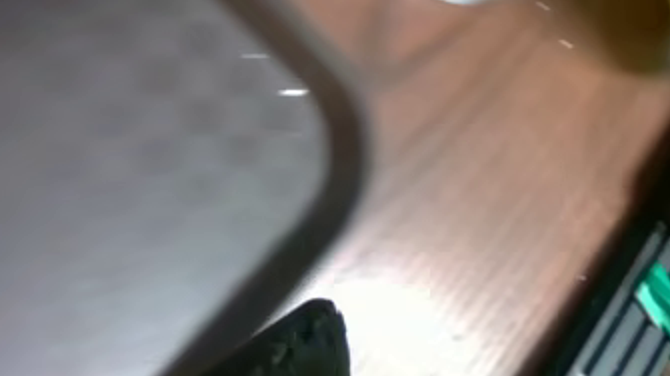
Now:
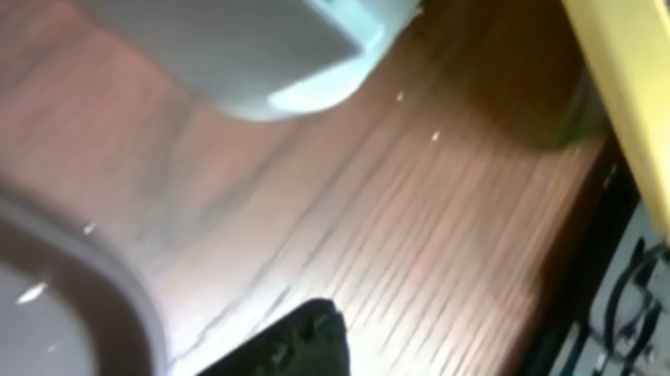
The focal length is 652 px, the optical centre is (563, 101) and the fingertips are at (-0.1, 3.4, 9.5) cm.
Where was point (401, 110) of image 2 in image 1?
[543, 19]
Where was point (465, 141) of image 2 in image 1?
[587, 54]
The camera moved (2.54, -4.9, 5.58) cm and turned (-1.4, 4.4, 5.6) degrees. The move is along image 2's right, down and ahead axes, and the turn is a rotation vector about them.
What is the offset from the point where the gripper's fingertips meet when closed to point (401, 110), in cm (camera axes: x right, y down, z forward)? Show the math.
Match in image 1: (543, 19)
Lens distortion: small
With the camera's turn undone = (543, 19) rotated by (1.4, -4.4, -5.6) degrees = (484, 7)
Parallax in y = 7 − 110 = -103 px
Pixels from centre = 7 − 101 = -94 px
Depth = (focal length × move down − pixels from centre × move ahead) ÷ parallax = (652 × (-4.9) − (-94) × 5.58) ÷ (-103) = (-3194.8 − (-524.52)) ÷ (-103) = -2670.28 ÷ (-103) = 25.9 cm
Right of the camera = (x − centre x) × depth ÷ focal length = (401 − 563) × 25.9 ÷ 652 = -6.4 cm
Down from the camera = (y − centre y) × depth ÷ focal length = (110 − 101) × 25.9 ÷ 652 = 0.4 cm
From the fingertips = (right, down, depth) − fingertips = (-6.4, 0.4, 25.9) − (-0.1, 3.4, 9.5) = (-6.3, -3.0, 16.4) cm
If I closed now, would that point be between the fingertips? no
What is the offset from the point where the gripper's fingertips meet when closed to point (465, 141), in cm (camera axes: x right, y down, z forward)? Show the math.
Match in image 1: (587, 54)
Lens distortion: small
With the camera's turn undone = (587, 54) rotated by (1.4, -4.4, -5.6) degrees = (531, 38)
Parallax in y = 38 − 141 = -103 px
Pixels from centre = 38 − 101 = -63 px
Depth = (focal length × move down − pixels from centre × move ahead) ÷ parallax = (652 × (-4.9) − (-63) × 5.58) ÷ (-103) = (-3194.8 − (-351.54)) ÷ (-103) = -2843.26 ÷ (-103) = 27.6 cm
Right of the camera = (x − centre x) × depth ÷ focal length = (465 − 563) × 27.6 ÷ 652 = -4.1 cm
Down from the camera = (y − centre y) × depth ÷ focal length = (141 − 101) × 27.6 ÷ 652 = 1.7 cm
From the fingertips = (right, down, depth) − fingertips = (-4.1, 1.7, 27.6) − (-0.1, 3.4, 9.5) = (-4.0, -1.7, 18.1) cm
If I closed now, would that point be between the fingertips? no
